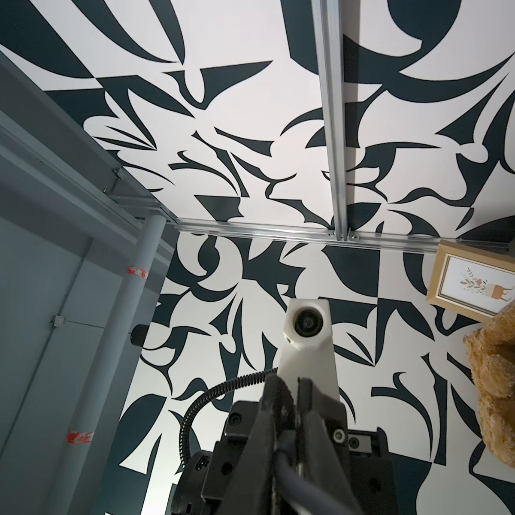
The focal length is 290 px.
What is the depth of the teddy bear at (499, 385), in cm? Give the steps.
Physical span ≈ 25.5 cm
Endpoints: (489, 450), (514, 301)
Span in the image = √((514 - 489)² + (450 - 301)²) = 151 px
Distance from the camera = focal length × physical span / span in the image = 290 × 25.5 / 151 = 49.0 cm
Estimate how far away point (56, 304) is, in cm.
239.3
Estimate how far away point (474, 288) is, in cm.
58.8
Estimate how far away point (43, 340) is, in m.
2.297
